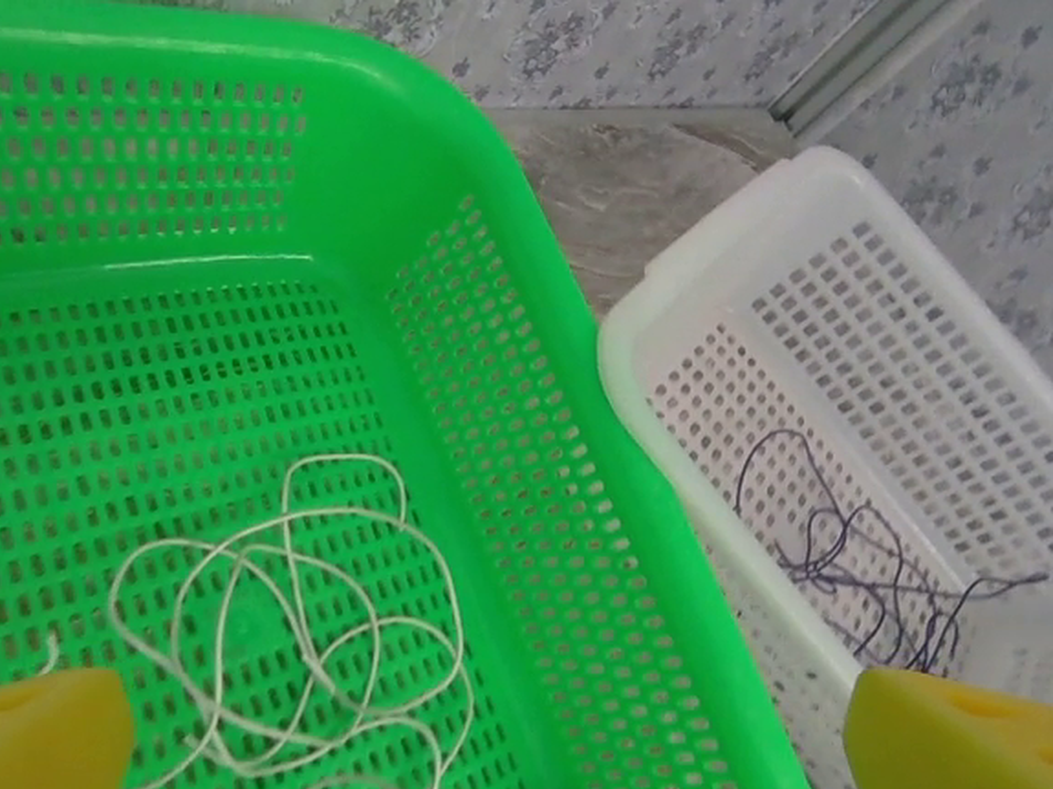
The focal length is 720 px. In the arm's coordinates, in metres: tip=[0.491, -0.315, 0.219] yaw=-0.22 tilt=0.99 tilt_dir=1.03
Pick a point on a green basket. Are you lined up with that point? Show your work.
Green basket: pixel (200, 251)
Spot straight below the gripper: (248, 767)
Error right in the image ≈ -0.051 m
Error up in the image ≈ 0.195 m
Image right, in the arm's axes = (cos(yaw), sin(yaw)) = (cos(-0.22), sin(-0.22)) = (0.976, -0.218)
Image up, in the arm's axes = (-sin(yaw), cos(yaw)) = (0.218, 0.976)
Move = error right * image right + error up * image up = -0.051 * (0.976, -0.218) + 0.195 * (0.218, 0.976) = (-0.007, 0.201) m
Target = tip + move = (0.491, -0.315) + (-0.007, 0.201) = (0.484, -0.114) m
Distance to move = sqrt((-0.007)^2 + 0.201^2) = 0.201 m
Lined up (within 0.02 m)? 0.201 >= 0.02, so no
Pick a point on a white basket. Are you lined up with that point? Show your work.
White basket: pixel (806, 312)
Spot straight below the gripper: (248, 767)
Error right in the image ≈ 0.285 m
Error up in the image ≈ 0.255 m
Image right, in the arm's axes = (cos(yaw), sin(yaw)) = (cos(-0.22), sin(-0.22)) = (0.976, -0.218)
Image up, in the arm's axes = (-sin(yaw), cos(yaw)) = (0.218, 0.976)
Move = error right * image right + error up * image up = 0.285 * (0.976, -0.218) + 0.255 * (0.218, 0.976) = (0.334, 0.187) m
Target = tip + move = (0.491, -0.315) + (0.334, 0.187) = (0.825, -0.128) m
Distance to move = sqrt(0.334^2 + 0.187^2) = 0.383 m
Lined up (within 0.02 m)? 0.383 >= 0.02, so no
